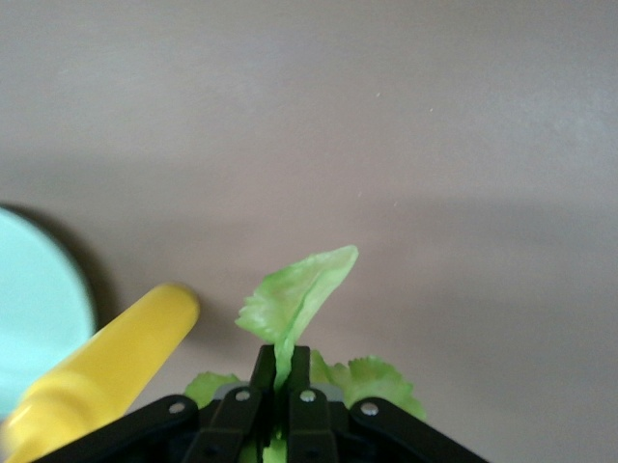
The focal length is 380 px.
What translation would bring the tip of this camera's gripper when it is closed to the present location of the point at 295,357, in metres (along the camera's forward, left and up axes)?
(-0.018, -0.005, 0.011)

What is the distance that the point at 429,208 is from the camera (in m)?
0.286

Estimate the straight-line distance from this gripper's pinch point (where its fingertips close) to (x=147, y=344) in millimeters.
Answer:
121

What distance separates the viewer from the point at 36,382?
19.2cm

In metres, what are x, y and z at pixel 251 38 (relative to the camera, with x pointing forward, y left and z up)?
(0.265, 0.043, 0.139)

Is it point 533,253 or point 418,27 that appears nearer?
point 418,27

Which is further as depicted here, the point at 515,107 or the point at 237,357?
the point at 237,357

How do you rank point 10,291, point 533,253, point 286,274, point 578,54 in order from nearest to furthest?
point 286,274
point 578,54
point 533,253
point 10,291

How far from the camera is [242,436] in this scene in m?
0.093

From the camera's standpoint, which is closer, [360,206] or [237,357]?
[360,206]

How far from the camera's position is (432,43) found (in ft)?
0.843

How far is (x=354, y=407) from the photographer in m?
0.111

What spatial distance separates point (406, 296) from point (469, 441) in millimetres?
155

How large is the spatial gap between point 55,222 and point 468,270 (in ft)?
1.126

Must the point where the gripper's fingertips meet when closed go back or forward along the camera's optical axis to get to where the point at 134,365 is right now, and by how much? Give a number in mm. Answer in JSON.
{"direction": "forward", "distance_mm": 57}

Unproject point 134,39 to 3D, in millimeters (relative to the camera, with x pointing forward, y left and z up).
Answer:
(271, 129, 142)

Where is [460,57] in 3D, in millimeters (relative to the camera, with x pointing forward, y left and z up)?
(258, -103, 122)

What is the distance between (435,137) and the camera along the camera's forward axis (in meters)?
0.272

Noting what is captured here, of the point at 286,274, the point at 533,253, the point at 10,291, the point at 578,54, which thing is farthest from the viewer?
the point at 10,291

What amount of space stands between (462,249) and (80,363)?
0.871ft

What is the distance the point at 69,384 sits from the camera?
0.186 metres

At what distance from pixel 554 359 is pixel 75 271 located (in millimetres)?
400

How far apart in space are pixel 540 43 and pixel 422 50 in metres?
0.079

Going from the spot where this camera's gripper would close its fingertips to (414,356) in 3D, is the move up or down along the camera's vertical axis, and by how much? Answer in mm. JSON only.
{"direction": "down", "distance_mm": 45}

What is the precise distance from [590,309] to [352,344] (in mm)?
192

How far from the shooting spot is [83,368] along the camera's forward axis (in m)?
0.196

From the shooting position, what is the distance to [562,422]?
32.3 cm
